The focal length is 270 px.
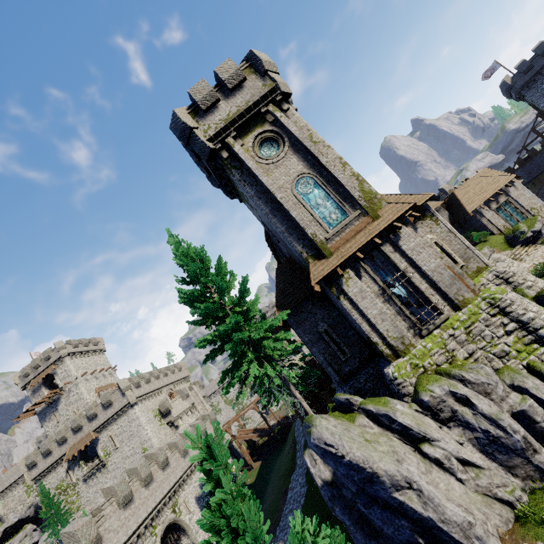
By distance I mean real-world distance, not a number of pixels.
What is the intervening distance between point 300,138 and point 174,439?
35119 mm

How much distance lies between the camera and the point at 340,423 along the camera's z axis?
12.5 metres

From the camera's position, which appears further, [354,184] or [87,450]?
[87,450]

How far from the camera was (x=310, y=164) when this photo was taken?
1658cm

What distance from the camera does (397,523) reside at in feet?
34.0

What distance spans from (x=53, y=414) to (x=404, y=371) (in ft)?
205

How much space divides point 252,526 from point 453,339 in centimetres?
1321

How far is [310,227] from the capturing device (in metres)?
15.5

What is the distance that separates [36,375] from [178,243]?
5636 centimetres

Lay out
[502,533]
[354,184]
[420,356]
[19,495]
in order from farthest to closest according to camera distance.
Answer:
[19,495]
[354,184]
[420,356]
[502,533]

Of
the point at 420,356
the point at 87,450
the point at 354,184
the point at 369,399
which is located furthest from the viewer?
the point at 87,450

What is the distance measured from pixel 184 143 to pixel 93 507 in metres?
53.0

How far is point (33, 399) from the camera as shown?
50688 mm

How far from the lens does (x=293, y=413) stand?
5103 centimetres

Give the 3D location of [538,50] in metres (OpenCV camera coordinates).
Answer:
(41.09, -34.14, 41.94)

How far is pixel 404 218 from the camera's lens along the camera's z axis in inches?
597

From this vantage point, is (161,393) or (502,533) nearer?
(502,533)

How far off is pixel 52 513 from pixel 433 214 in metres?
58.9

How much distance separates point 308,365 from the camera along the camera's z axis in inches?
1505

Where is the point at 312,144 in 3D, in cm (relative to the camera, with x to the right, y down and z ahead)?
(242, -766, 1628)

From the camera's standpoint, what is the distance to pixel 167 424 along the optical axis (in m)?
45.3

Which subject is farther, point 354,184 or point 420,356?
point 354,184

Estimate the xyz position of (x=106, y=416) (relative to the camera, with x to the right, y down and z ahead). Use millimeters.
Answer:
(-25699, 22396, 42281)
